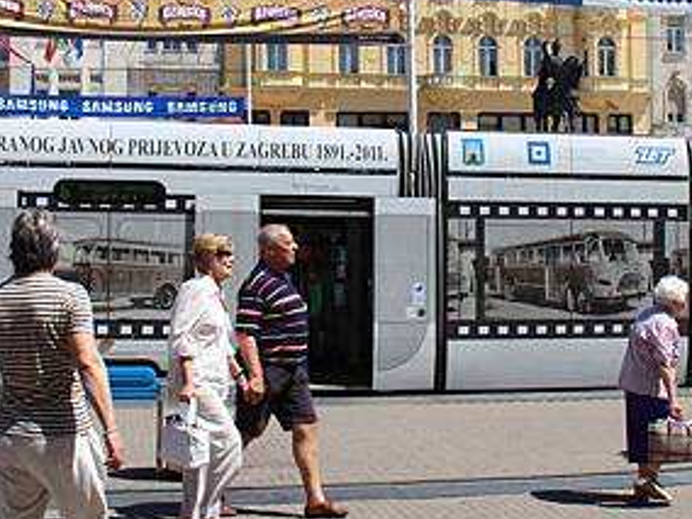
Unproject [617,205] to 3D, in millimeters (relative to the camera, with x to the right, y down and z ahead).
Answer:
(3220, -636, 16749)

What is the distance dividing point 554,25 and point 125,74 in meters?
19.3

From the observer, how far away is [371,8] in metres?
23.0

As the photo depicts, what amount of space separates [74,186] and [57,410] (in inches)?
387

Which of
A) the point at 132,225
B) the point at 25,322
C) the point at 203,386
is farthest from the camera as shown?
the point at 132,225

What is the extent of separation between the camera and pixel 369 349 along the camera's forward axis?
16.4 meters

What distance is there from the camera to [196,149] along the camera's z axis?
51.4 feet

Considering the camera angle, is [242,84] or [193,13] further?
[242,84]

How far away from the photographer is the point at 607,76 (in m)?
63.9

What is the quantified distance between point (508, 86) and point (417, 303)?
46.7 meters

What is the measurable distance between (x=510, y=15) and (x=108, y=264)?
4896 centimetres

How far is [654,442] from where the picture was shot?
9663mm

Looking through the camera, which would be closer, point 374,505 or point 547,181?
point 374,505

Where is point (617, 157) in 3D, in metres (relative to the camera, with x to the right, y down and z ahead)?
(3.24, -1.22, 16.84)

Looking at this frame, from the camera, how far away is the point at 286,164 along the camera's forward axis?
15.9m

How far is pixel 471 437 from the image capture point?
1325 centimetres

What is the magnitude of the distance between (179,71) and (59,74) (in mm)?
4986

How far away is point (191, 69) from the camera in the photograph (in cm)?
5932

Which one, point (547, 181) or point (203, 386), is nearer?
point (203, 386)

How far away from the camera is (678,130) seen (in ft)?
212

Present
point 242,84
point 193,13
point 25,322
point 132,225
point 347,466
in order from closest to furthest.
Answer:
point 25,322, point 347,466, point 132,225, point 193,13, point 242,84

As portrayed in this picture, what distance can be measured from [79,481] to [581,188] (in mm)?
11528

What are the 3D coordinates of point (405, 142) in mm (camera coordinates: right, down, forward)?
(691, -1355, 16392)
